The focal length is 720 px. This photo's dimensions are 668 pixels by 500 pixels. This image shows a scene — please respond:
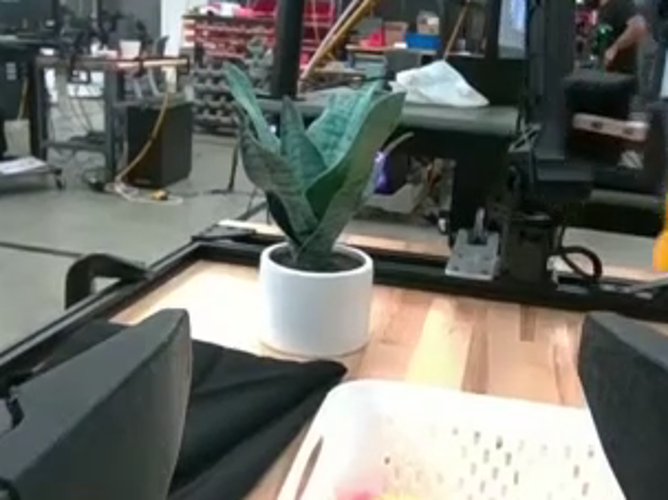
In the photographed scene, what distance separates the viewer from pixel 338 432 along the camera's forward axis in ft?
1.29

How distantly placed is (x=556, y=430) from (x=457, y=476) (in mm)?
63

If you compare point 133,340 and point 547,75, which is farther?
point 547,75

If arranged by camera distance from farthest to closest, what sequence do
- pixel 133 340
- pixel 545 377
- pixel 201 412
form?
pixel 545 377 → pixel 201 412 → pixel 133 340

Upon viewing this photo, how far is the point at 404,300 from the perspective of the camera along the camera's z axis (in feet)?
2.76

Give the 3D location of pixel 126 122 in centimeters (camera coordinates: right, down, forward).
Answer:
(-136.3, -84.1, 463.4)

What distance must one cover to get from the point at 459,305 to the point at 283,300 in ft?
0.82

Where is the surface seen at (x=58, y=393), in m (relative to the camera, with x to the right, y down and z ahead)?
(-0.029, 0.015, 0.076)

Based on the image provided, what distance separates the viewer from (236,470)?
481mm

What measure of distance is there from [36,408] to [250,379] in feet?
1.70

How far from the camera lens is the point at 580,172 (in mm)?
685

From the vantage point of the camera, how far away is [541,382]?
26.39 inches

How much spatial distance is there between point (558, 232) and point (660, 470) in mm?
781

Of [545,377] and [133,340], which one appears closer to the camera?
[133,340]

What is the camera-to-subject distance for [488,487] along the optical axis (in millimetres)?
413

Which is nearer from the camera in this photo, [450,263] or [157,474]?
[157,474]

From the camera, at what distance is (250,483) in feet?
1.58

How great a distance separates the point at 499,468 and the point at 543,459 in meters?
0.03

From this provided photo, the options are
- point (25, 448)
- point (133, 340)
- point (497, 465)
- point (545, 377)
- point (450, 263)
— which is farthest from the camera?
point (450, 263)

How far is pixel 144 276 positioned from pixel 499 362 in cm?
39.7

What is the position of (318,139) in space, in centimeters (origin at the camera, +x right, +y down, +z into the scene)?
(-1.6, -10.9, 69.9)

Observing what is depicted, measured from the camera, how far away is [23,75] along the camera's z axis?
4.67 m

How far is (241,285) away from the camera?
84.4 cm
